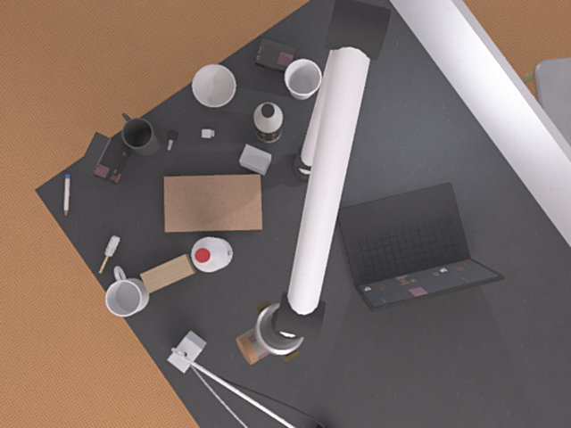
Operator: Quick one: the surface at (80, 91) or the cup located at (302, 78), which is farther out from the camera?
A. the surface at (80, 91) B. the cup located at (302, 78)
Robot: A
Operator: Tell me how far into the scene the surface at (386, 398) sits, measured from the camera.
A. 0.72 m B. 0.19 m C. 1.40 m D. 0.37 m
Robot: C
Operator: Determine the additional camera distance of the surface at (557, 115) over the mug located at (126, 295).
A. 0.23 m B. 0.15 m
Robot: A
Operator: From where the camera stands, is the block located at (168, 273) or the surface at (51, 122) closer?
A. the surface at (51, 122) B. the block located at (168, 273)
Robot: B
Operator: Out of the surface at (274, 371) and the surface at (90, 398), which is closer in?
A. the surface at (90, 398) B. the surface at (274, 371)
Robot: B
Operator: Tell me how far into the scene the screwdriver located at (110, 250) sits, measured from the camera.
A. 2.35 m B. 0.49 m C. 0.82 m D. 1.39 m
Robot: D
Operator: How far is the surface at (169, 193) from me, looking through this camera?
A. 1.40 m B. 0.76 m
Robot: A
